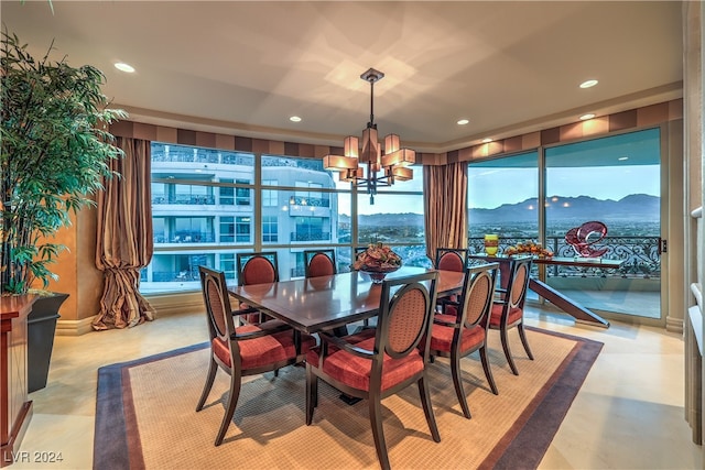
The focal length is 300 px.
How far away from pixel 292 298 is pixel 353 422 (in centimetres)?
91

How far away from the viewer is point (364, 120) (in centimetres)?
418

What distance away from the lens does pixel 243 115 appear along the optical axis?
3.97 metres

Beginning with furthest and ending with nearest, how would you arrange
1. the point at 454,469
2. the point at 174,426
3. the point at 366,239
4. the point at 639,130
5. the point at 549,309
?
the point at 366,239 → the point at 549,309 → the point at 639,130 → the point at 174,426 → the point at 454,469

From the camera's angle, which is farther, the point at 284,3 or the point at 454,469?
the point at 284,3

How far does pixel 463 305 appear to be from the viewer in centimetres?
207

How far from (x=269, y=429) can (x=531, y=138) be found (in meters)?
5.00

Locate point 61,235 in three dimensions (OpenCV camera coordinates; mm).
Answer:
(-3374, 0, 3529)

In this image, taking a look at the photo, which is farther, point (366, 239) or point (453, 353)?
point (366, 239)

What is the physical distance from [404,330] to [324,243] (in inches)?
156

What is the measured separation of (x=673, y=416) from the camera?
6.75ft

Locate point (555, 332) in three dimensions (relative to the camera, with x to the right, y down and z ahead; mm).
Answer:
(2411, 1163, 3615)

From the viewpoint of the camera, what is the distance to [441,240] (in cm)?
580

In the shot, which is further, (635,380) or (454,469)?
(635,380)

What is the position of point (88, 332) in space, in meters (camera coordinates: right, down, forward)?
(-3.19, 1.18, 3.68)

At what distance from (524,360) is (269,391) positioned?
235cm

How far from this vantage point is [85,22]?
2178 mm

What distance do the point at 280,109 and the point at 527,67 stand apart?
269 cm

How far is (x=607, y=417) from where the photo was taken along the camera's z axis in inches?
80.8

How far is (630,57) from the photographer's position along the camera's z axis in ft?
8.70

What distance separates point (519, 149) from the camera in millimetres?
4758

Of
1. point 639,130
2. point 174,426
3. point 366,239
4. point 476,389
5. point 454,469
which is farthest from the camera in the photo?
point 366,239

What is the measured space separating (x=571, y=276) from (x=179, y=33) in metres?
5.57
